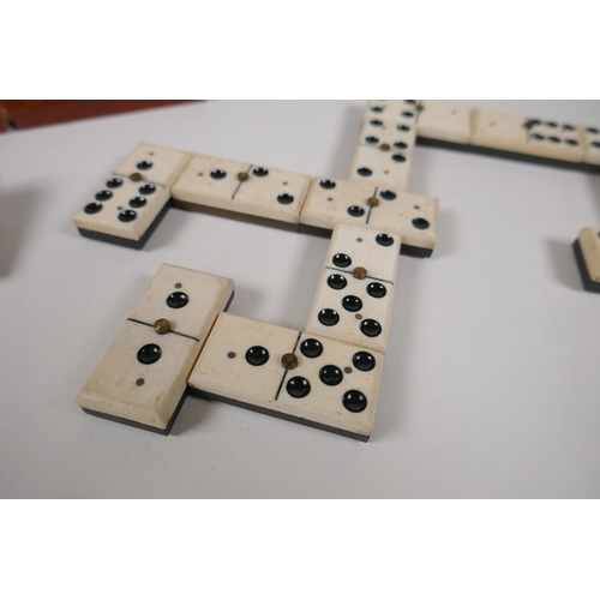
<question>Which is the closer of the two, the domino with one pip at 156,349 or pixel 126,238?</question>
<answer>The domino with one pip at 156,349</answer>
<question>In this image, is pixel 559,463 over 10 inches away from the camera? Write 1 for yes and 0 for no.</question>
<answer>0</answer>
<question>How far from the camera would you say pixel 234,435 is, in inches?</question>
<answer>5.9 inches</answer>
<question>Tell me how far into the scene pixel 378,281 sits, measured from the camera. Report lengths in inches.</question>
<answer>6.7 inches</answer>
<question>Could you work out the distance between the domino with one pip at 156,349 and pixel 234,435, in inches?</question>
<answer>1.1 inches</answer>
